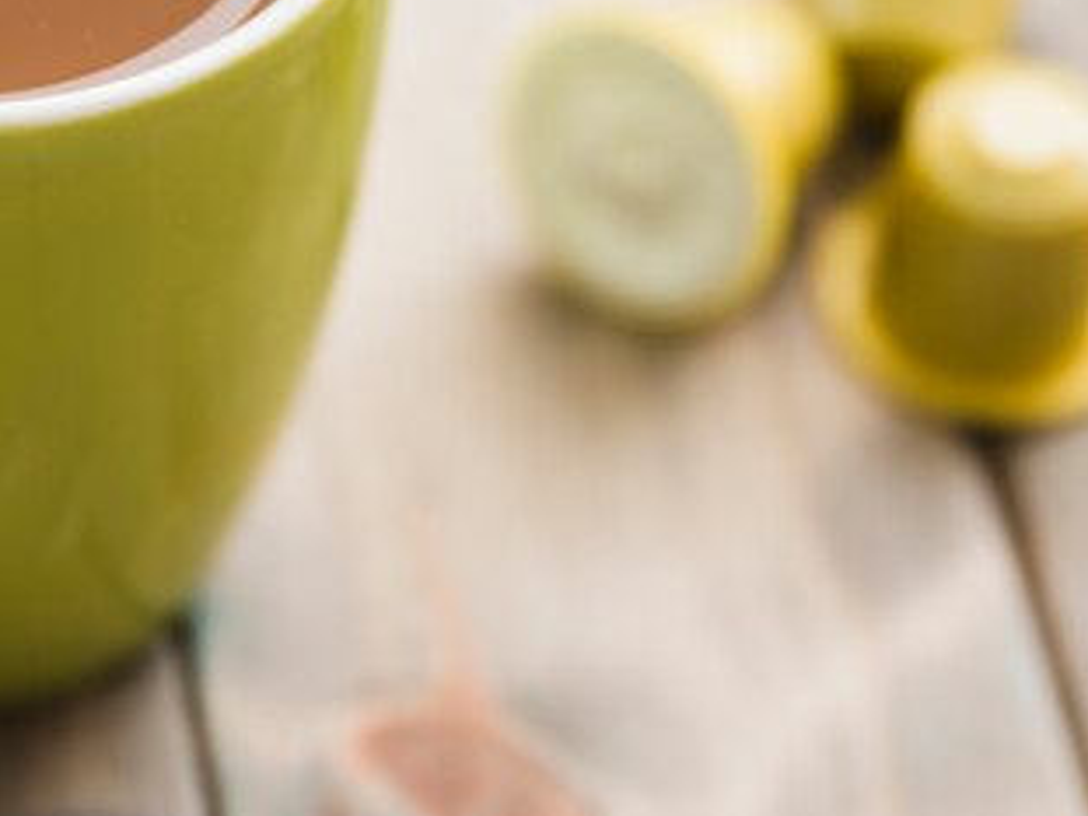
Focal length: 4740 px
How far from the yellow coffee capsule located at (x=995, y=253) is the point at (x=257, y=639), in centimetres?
8.7 centimeters
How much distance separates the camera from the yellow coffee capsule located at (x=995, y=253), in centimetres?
49.3 centimeters
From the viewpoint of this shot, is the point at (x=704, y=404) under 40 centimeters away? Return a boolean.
false
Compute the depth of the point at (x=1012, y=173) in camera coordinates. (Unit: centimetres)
49.3 centimeters
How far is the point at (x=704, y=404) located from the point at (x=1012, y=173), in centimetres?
4.1 centimeters
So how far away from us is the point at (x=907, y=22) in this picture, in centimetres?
51.8 centimeters
